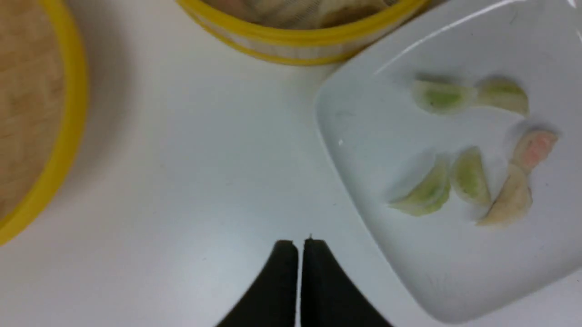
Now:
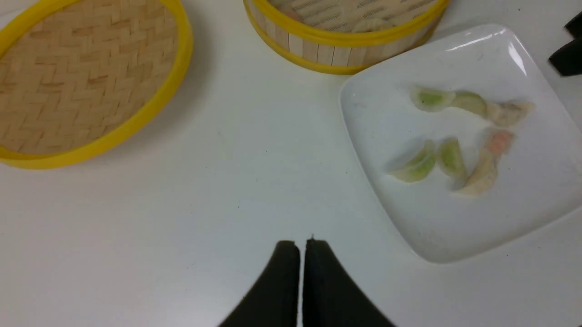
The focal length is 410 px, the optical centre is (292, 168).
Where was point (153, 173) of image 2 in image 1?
[84, 234]
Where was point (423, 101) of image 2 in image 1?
[432, 103]
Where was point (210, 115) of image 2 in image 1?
[142, 146]
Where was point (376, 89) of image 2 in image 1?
[366, 87]
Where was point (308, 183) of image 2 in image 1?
[284, 227]
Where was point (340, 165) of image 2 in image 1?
[324, 198]
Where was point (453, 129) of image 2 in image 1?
[474, 134]
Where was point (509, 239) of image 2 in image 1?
[542, 276]
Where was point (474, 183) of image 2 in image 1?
[501, 212]
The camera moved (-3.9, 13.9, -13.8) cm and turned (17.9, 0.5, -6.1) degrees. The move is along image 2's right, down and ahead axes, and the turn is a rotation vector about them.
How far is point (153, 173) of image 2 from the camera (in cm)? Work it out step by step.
Match in image 1: (84, 234)
Lens distortion: small
Corrected for the turn = (84, 234) rotated by (-17.9, -0.5, 6.1) degrees = (45, 351)
Disparity in y = 351 - 173 = 178 px
Pixels from centre = 351 - 168 = 183 px
Depth = (focal length * move down - pixels from centre * move ahead) / disparity = (410 * 13.9 - 183 * (-13.8)) / 178 = (5699 - (-2525.4)) / 178 = 8224.4 / 178 = 46.2 cm
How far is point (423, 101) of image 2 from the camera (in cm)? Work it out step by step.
Match in image 1: (432, 103)
Lens distortion: small
Corrected for the turn = (432, 103) rotated by (-17.9, -0.5, 6.1) degrees = (428, 247)
Disparity in y = 247 - 101 = 146 px
Pixels from centre = 247 - 168 = 79 px
Depth = (focal length * move down - pixels from centre * move ahead) / disparity = (410 * 13.9 - 79 * (-13.8)) / 146 = (5699 - (-1090.2)) / 146 = 6789.2 / 146 = 46.5 cm
